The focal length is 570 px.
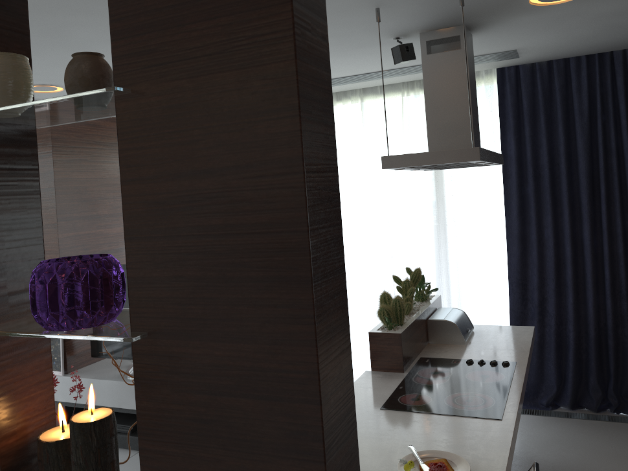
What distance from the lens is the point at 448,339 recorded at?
3461 mm

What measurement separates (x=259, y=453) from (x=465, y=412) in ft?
6.27

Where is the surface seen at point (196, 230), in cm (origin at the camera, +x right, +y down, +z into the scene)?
(-15, -1, 73)

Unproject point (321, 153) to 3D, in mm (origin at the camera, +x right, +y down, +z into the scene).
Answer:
(9, -102, 707)

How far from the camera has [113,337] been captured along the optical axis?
0.76m

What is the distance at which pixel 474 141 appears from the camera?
3.02 m

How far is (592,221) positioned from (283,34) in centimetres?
398

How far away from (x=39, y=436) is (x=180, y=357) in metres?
0.35

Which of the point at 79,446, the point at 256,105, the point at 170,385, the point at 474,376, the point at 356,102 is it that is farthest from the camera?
the point at 356,102

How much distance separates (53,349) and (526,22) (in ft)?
12.9

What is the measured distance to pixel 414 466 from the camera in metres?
2.01

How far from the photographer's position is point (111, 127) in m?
4.79

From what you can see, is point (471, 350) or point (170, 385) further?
point (471, 350)

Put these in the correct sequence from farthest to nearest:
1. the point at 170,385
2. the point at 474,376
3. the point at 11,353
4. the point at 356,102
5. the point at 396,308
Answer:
the point at 356,102 → the point at 396,308 → the point at 474,376 → the point at 11,353 → the point at 170,385

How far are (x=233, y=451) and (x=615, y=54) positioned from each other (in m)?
4.18

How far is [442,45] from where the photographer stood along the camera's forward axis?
3.27 metres

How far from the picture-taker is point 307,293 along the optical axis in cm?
67

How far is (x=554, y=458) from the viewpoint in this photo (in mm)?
3606

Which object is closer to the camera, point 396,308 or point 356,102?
point 396,308

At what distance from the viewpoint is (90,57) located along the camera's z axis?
2.70 feet

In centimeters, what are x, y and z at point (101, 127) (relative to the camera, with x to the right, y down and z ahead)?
(-176, -89, 469)

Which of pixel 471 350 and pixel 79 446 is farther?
pixel 471 350

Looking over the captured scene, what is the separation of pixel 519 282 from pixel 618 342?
30.3 inches
